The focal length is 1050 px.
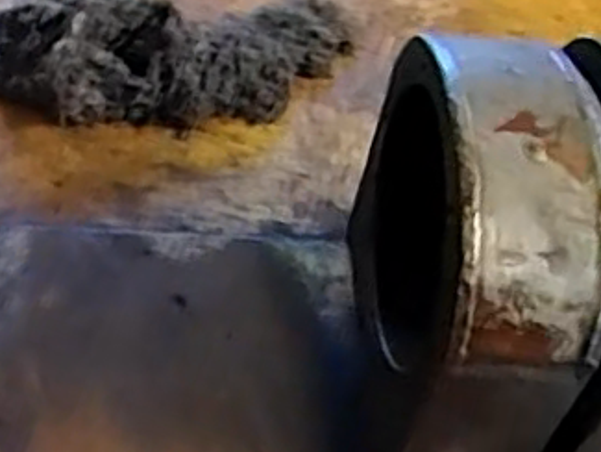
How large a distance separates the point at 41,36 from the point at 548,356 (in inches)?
19.52

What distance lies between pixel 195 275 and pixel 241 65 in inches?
8.04

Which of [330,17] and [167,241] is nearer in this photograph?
[167,241]

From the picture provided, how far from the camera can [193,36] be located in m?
0.87

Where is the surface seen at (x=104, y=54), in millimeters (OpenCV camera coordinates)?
(-161, -140, 851)

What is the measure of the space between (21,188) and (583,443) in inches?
17.62

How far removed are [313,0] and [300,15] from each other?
0.121 ft

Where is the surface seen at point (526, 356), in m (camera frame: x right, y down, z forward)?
(0.114, 0.067, 0.556)

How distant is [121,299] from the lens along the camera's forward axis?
0.74 m

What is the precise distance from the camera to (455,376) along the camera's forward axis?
22.40 inches

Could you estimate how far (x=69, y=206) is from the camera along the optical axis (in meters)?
0.80

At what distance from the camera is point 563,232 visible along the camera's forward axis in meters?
0.54

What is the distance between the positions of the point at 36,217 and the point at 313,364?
0.24m

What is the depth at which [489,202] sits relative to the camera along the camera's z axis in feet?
1.77

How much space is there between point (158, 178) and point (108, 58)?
0.365 ft

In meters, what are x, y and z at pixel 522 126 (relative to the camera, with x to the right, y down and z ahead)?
(0.113, -0.051, 0.555)

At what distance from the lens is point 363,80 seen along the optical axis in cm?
93.8

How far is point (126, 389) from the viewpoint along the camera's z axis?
0.70 metres

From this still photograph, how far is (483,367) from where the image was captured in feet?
1.84
